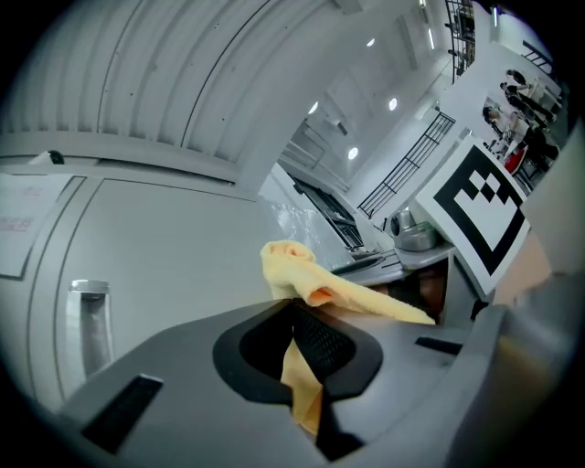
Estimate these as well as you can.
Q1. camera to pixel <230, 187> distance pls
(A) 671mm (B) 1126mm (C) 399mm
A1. (B)

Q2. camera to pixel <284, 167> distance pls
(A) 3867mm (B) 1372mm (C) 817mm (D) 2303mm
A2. (A)

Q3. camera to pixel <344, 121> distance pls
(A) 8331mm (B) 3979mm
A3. (B)

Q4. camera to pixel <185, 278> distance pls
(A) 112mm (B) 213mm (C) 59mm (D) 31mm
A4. (A)

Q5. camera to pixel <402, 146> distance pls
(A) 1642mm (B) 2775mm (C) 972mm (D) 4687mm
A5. (D)

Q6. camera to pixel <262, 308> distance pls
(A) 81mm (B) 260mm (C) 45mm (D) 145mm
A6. (A)

